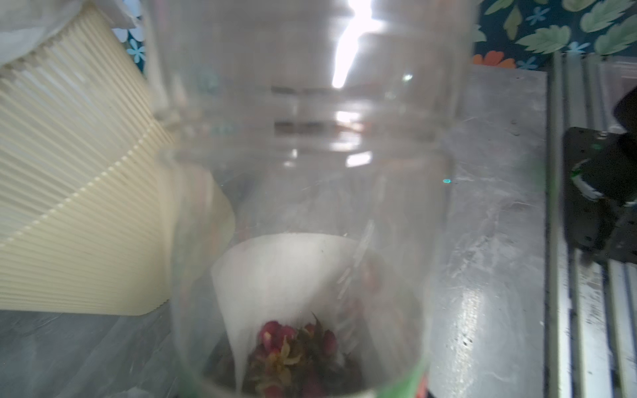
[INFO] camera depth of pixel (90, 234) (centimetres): 19.1
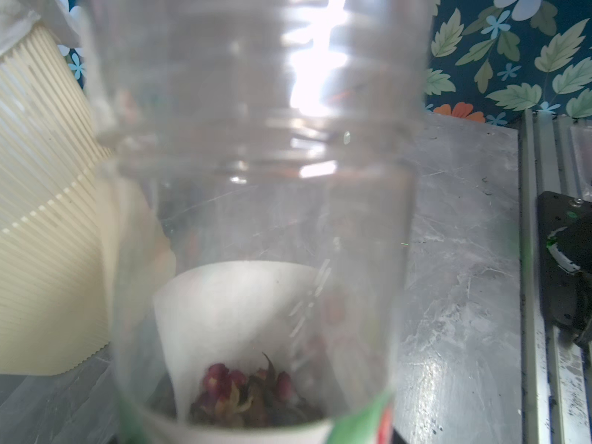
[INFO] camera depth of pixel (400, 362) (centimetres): 29.2
